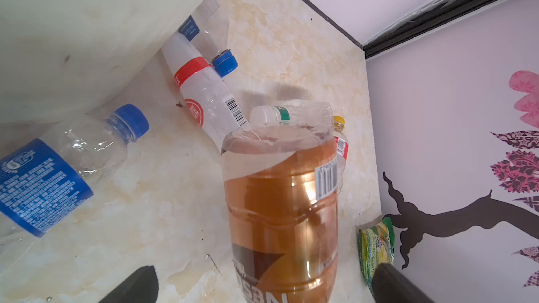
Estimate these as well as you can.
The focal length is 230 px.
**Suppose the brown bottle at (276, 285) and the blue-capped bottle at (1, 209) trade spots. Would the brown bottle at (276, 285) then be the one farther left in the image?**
yes

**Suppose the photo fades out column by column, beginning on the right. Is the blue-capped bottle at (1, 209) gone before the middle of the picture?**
no

